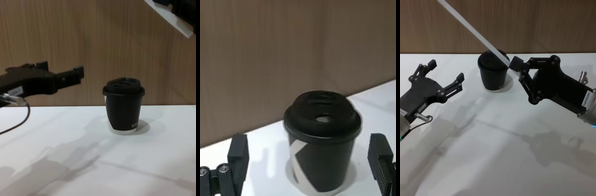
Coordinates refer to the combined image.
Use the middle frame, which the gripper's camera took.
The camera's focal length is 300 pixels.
The direct distance between point (328, 108) and the cup located at (321, 152) works out to 5.1 cm.
A straight line from point (225, 3) to point (228, 91) would be 12.4 cm long.
The range from the camera to the cup located at (321, 152) is 30.8 cm.
